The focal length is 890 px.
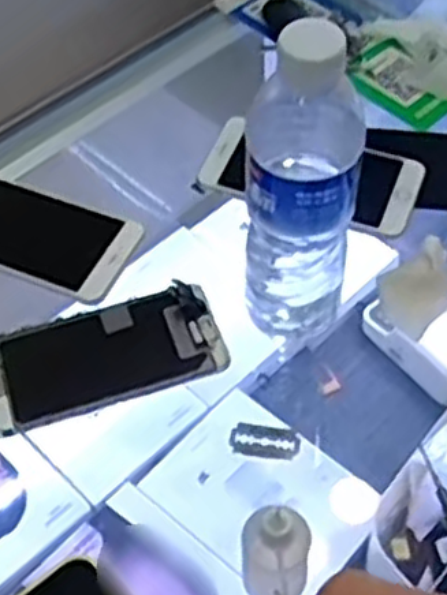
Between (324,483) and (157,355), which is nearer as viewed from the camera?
(157,355)

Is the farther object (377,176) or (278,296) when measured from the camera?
(377,176)

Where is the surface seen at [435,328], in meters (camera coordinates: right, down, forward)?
(0.210, 0.031, 0.883)

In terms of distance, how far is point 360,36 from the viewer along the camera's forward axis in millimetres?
748

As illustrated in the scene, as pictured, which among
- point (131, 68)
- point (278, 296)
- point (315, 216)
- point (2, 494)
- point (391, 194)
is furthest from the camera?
point (131, 68)

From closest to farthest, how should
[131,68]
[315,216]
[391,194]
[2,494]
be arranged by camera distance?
[315,216] < [391,194] < [2,494] < [131,68]

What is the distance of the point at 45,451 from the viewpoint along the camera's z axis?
0.778 meters

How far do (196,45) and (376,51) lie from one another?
172mm

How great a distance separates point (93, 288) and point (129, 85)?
0.331 m

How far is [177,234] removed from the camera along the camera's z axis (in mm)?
941

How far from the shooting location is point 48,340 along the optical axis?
58.3 cm

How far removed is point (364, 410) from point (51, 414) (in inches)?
15.03

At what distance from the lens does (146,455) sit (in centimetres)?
78.4

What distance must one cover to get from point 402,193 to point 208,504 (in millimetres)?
302

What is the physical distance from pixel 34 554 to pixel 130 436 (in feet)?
0.418

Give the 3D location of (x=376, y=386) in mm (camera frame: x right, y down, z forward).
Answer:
(146, 86, 852)

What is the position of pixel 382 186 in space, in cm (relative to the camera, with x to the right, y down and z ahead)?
(11.4, -8.0, 64.0)

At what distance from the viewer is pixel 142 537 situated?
726 millimetres

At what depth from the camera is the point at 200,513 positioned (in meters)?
0.736

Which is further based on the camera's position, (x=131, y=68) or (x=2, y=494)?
(x=131, y=68)

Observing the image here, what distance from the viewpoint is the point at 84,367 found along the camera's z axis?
57.3 centimetres

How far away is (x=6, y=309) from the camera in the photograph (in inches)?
33.92

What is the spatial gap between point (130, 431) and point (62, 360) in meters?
0.233
